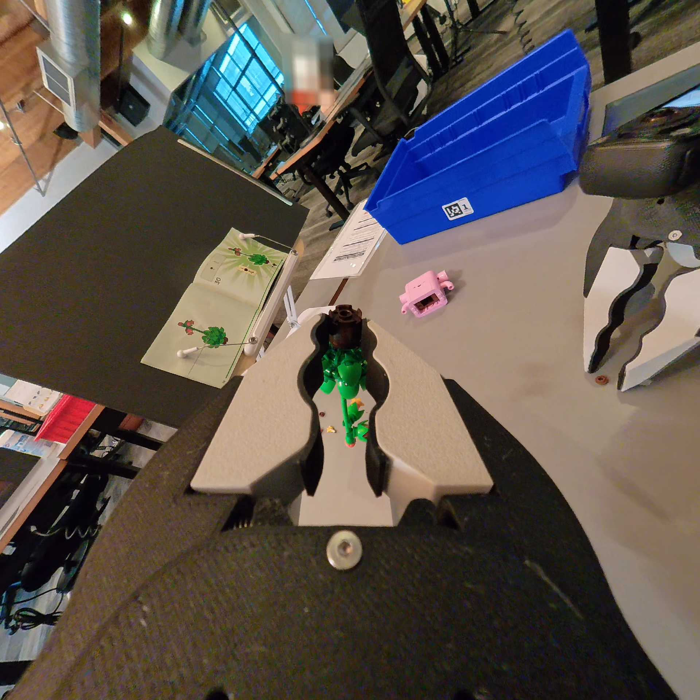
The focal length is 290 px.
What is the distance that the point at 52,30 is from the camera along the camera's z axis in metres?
3.000

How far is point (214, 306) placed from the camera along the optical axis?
0.420 meters

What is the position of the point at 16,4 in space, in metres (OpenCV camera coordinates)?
(-3.335, -3.463, 2.941)

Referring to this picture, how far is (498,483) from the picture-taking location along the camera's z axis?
2.55 inches

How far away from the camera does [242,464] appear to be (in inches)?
2.69

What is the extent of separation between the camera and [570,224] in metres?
0.349

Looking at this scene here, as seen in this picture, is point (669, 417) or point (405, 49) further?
point (405, 49)

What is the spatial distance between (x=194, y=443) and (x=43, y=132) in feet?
24.918

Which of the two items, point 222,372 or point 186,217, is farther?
point 186,217

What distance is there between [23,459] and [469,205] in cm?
239.7

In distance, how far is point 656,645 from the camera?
16.3cm

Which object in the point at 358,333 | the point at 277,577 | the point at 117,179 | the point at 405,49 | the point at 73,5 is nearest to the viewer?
the point at 277,577

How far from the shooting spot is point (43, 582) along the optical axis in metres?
1.513

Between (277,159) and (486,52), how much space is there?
253.8 centimetres

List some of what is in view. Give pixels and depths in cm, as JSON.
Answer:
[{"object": "table", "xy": [543, 419], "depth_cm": 25.8}, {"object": "green lego plant", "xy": [343, 373], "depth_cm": 14.1}]

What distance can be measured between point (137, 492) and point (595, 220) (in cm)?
45.5

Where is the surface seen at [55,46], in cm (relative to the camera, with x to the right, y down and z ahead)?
(-317.4, -326.5, 316.3)

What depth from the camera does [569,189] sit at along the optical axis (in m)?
0.379
